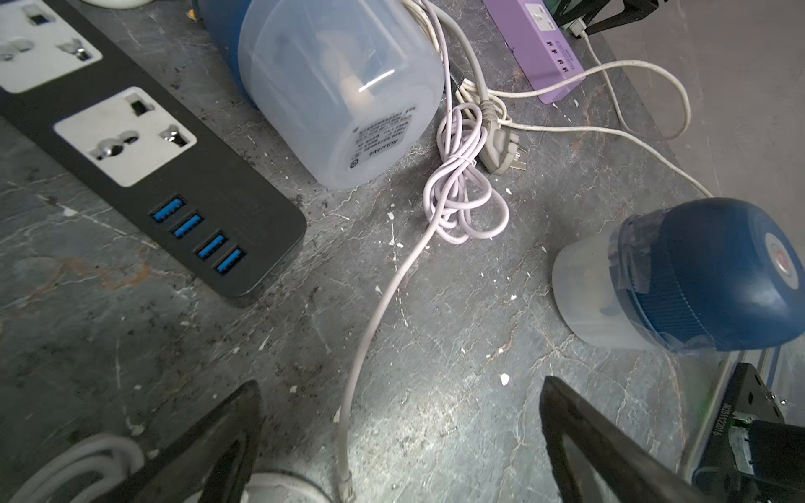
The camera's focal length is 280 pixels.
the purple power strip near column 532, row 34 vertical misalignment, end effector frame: 14 centimeters up
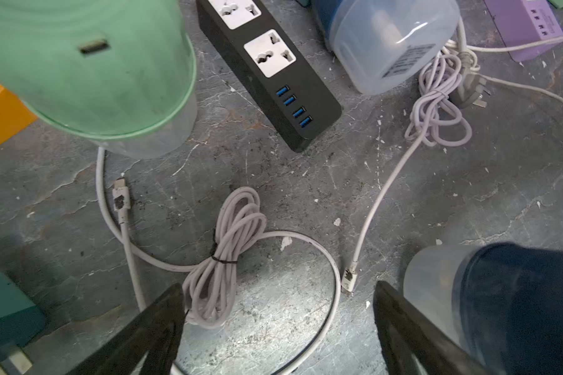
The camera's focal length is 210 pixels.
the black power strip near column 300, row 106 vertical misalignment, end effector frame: 6 centimeters up
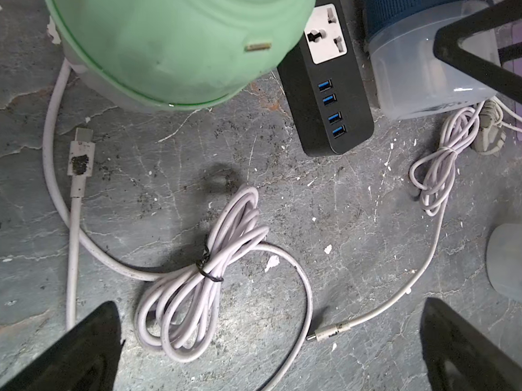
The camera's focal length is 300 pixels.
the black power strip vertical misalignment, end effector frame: 4 centimeters up
